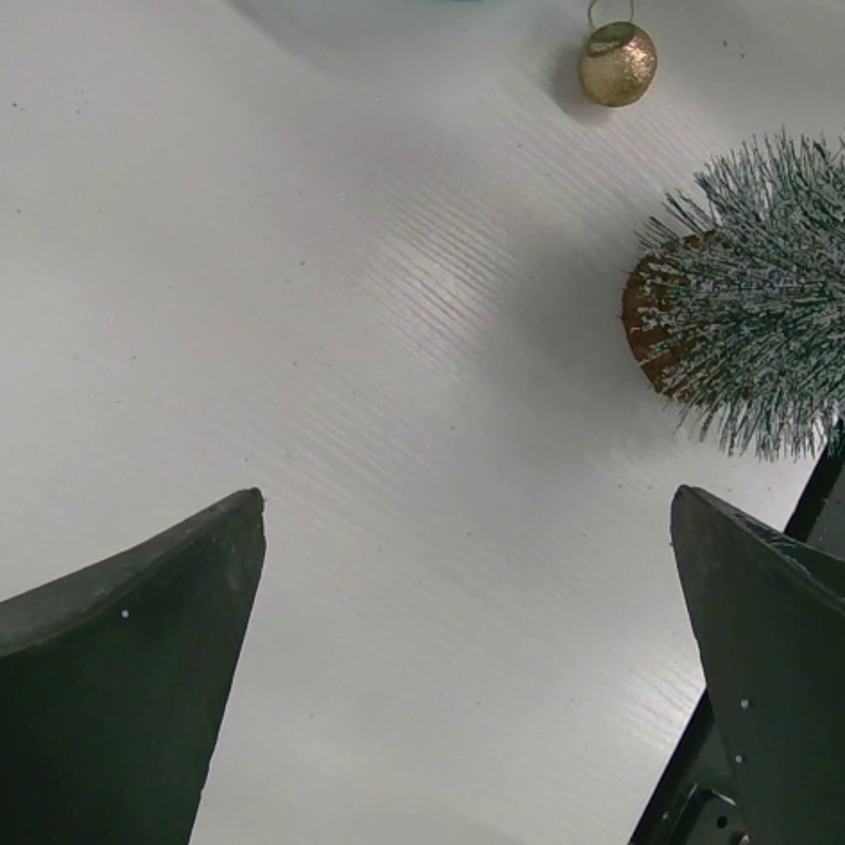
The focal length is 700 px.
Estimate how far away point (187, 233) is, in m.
0.289
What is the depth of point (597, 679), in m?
0.340
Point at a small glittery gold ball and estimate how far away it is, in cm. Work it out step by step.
Position in the image: (618, 58)
Edges: (617, 22), (617, 106)
Span in the image = 106 - 22 = 84 px
True span ≈ 3.9 cm
Distance = focal length × true span / span in the image = 700 × 3.9 / 84 = 32.5 cm
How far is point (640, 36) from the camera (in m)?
0.328
